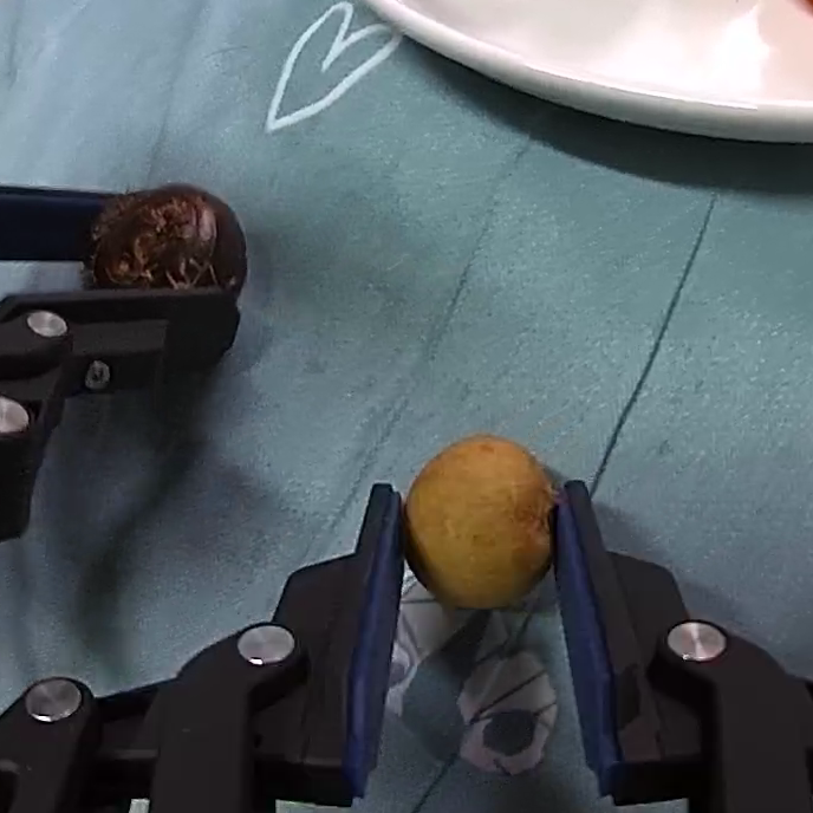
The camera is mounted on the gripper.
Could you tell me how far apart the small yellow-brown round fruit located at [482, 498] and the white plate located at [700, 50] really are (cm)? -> 12.8 cm or so.
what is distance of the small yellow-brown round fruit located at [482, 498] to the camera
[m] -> 0.110 m from the camera.
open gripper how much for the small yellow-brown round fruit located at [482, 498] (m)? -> 0.023 m, roughly.
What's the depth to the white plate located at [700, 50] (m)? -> The camera is 0.173 m from the white plate located at [700, 50].
